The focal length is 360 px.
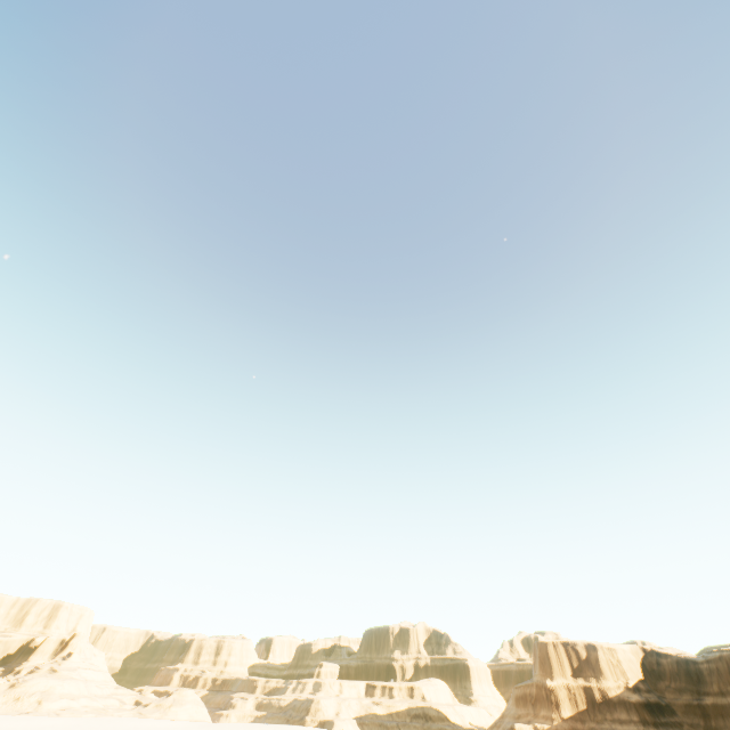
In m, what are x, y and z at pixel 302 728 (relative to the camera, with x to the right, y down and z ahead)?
(-11.30, 66.06, 66.38)

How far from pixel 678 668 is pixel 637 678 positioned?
770 cm

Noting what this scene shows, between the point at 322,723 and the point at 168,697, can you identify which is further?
the point at 168,697

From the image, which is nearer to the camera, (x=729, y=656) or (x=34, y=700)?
(x=729, y=656)

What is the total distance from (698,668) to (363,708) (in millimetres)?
61736

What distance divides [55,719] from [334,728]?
46.6 m

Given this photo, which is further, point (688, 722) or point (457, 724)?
point (457, 724)

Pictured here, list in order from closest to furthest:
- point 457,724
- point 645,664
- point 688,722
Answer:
1. point 688,722
2. point 645,664
3. point 457,724

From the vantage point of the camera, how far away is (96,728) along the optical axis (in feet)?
181

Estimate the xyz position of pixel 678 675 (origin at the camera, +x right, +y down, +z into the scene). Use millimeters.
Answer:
(54846, 54447, 63938)

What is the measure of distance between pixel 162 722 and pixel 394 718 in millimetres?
43905

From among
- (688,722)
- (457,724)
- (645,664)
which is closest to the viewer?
(688,722)

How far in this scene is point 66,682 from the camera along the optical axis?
73250 millimetres

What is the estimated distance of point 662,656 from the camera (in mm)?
66938

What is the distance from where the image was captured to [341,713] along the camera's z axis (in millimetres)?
72812

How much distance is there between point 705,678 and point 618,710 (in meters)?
16.0

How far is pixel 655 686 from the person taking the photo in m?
64.5

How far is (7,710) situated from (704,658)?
12286cm

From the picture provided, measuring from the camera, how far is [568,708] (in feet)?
204

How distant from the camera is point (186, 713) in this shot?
75.0 meters

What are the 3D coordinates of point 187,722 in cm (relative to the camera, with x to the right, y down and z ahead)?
(-3405, 6864, 7006)

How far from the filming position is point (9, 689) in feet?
227

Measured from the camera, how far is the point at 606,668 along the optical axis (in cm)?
6494
